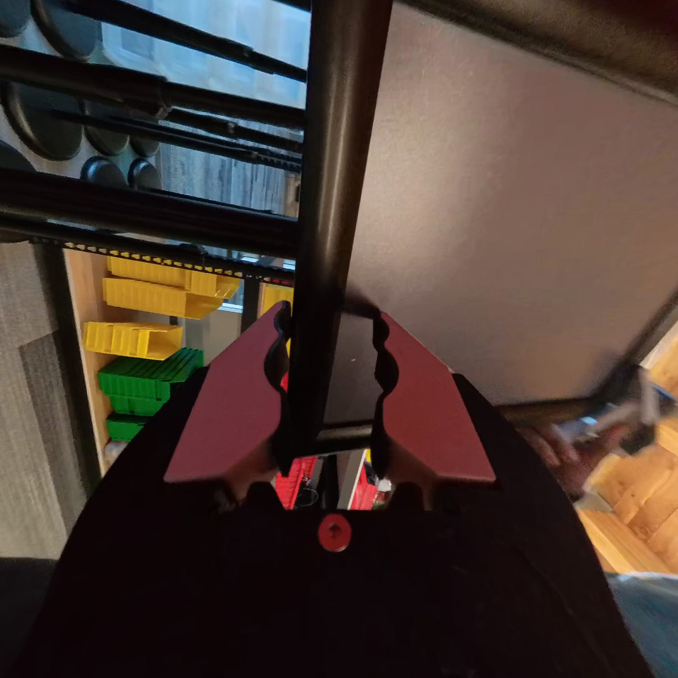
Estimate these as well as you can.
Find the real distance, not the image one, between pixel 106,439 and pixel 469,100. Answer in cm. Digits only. 152.9
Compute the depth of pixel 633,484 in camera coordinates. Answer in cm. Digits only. 219.1
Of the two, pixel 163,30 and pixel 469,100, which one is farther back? pixel 163,30
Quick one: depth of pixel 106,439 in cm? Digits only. 115.8
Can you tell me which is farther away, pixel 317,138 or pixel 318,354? pixel 318,354
